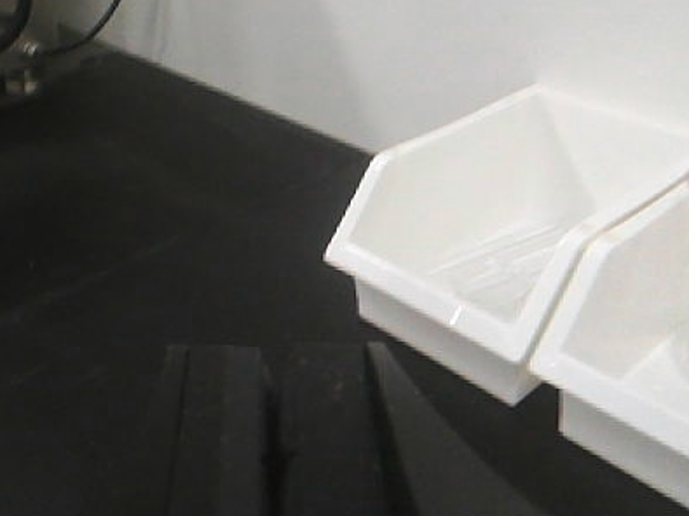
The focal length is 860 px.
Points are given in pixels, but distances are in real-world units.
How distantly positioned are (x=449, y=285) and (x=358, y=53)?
287mm

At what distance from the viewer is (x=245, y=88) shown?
0.968 m

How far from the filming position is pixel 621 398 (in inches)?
18.23

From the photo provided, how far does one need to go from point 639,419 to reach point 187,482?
0.407m

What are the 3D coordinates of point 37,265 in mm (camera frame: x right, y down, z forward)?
(-244, 7, 676)

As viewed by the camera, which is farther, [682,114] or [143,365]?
[682,114]

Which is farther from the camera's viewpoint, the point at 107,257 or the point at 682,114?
the point at 107,257

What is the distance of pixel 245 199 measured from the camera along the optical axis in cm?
77.7

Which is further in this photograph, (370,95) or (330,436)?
(370,95)

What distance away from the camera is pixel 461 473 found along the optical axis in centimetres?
8.9

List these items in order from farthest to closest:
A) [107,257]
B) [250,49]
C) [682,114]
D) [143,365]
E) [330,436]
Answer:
1. [250,49]
2. [107,257]
3. [682,114]
4. [143,365]
5. [330,436]

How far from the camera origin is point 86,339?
598 millimetres

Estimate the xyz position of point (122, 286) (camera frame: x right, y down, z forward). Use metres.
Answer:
(-0.169, 0.022, 0.653)

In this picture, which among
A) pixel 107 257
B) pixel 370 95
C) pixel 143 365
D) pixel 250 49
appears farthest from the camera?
pixel 250 49

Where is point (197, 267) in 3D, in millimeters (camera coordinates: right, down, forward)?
(-115, 8, 678)

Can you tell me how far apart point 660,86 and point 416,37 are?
0.729 feet

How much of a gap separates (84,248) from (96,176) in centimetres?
13.3

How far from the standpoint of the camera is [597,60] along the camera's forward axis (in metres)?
0.654

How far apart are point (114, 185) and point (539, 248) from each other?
0.388 meters

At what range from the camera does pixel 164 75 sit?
1.054 m

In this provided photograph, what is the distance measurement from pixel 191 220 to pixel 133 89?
1.105 ft

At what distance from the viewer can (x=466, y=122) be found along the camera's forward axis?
635 mm

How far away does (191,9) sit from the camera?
986mm
